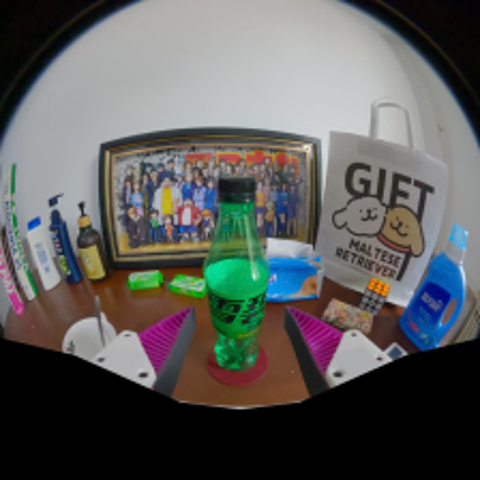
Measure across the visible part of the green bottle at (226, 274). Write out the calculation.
Real size ≈ 5.5 cm
Endpoints: (204, 274), (268, 274)
Size in the image = 268 - 204 = 64 px
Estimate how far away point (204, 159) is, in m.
0.44
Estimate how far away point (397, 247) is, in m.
0.29
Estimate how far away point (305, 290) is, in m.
0.37
